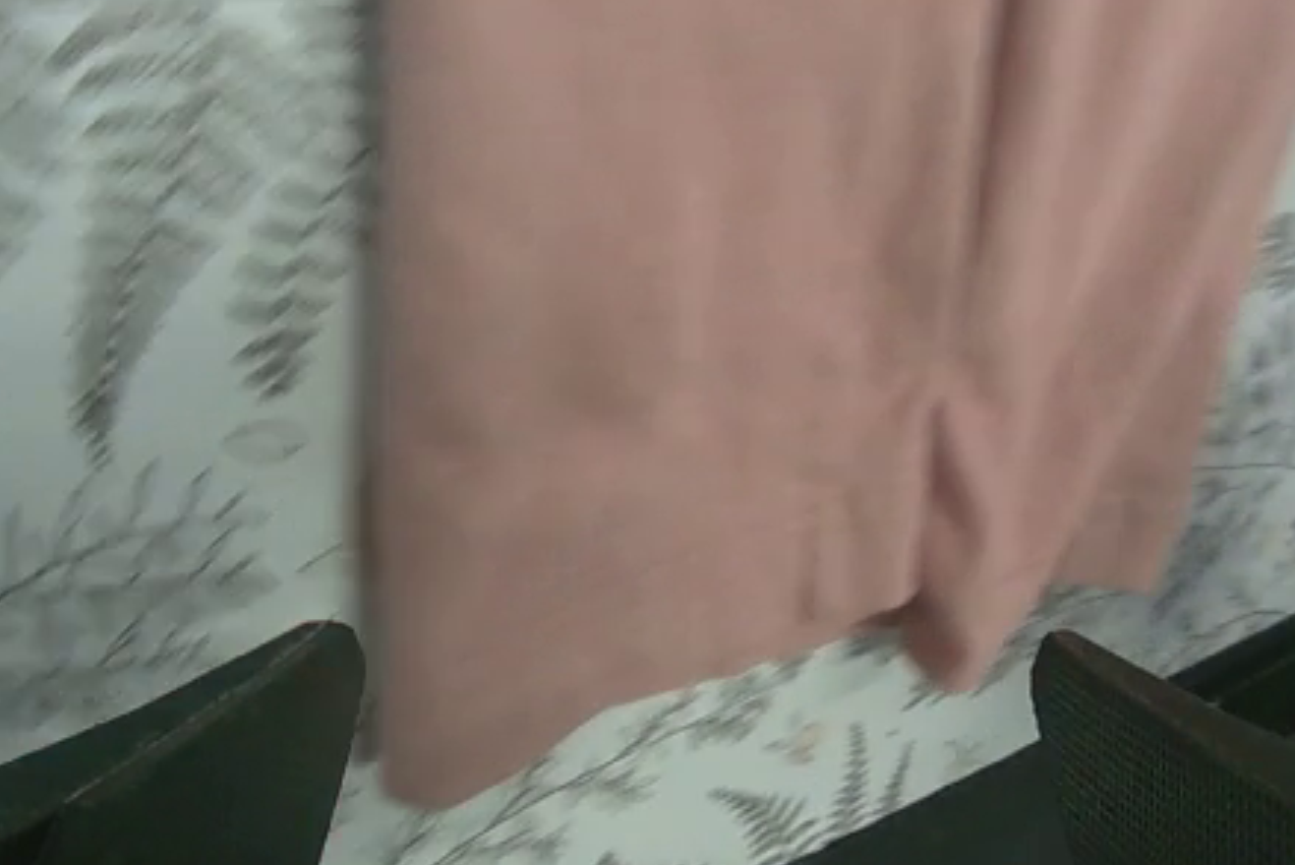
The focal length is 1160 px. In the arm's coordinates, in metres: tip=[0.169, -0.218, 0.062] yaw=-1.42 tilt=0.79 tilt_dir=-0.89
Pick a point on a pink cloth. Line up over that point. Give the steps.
Pink cloth: at (833, 131)
Where the gripper would land: (491, 516)
Error right in the picture ≈ 0.069 m
Error up in the picture ≈ 0.050 m
Picture right, in the arm's axes = (cos(yaw), sin(yaw)) = (cos(-1.42), sin(-1.42)) = (0.150, -0.989)
Picture up, in the arm's axes = (-sin(yaw), cos(yaw)) = (0.989, 0.150)
Move = error right · picture right + error up · picture up = 0.069 · (0.150, -0.989) + 0.050 · (0.989, 0.150) = (0.060, -0.061) m
Target = tip + move = (0.169, -0.218) + (0.060, -0.061) = (0.229, -0.279) m
Distance to move = √(0.060² + (-0.061)²) = 0.086 m
Already lined up (within 0.02 m)? 0.086 ≥ 0.02, so no
